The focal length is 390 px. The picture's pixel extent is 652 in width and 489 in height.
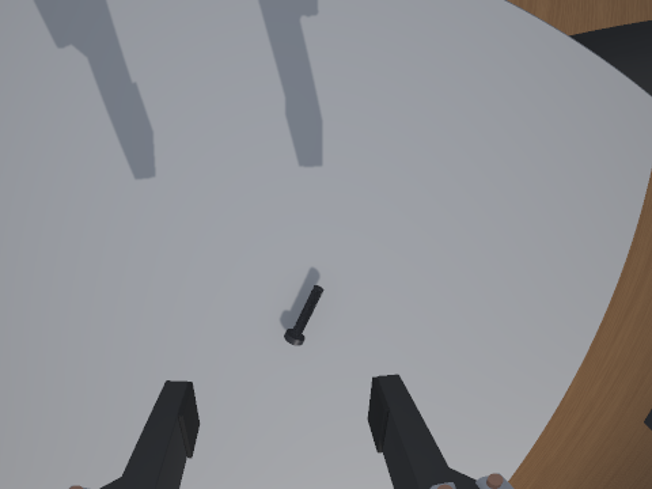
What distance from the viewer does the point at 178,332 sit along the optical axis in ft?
0.683

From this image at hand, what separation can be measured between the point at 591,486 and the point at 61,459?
8.517 feet

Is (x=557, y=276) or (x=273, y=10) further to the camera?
(x=557, y=276)

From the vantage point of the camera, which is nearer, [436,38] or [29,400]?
[436,38]

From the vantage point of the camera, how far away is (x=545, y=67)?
195 mm

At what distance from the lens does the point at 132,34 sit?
159 mm

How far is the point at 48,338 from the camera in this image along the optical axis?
19.8 cm

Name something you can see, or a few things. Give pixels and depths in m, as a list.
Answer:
- bolt [303,318]: 0.207 m

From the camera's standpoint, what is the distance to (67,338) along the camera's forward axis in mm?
199

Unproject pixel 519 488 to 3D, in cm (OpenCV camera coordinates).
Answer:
(94.3, 113.1, 145.3)

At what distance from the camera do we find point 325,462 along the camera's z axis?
9.99 inches

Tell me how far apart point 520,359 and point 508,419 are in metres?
0.059

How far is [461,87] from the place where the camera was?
19.2cm

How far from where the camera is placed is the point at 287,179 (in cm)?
19.3

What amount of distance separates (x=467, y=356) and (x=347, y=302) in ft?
0.317

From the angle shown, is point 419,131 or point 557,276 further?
point 557,276

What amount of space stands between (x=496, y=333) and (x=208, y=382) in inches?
7.38

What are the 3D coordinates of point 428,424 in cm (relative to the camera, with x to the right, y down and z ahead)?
(7.6, 12.8, 25.6)
